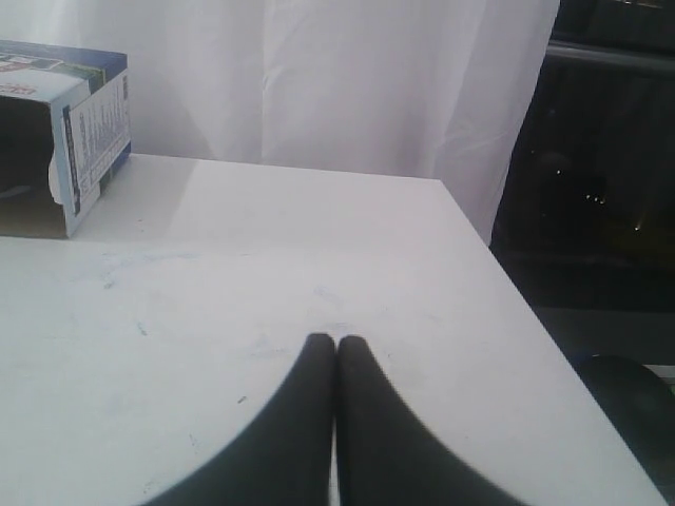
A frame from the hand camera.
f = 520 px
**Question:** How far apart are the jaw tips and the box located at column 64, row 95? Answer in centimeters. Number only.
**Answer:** 44.6

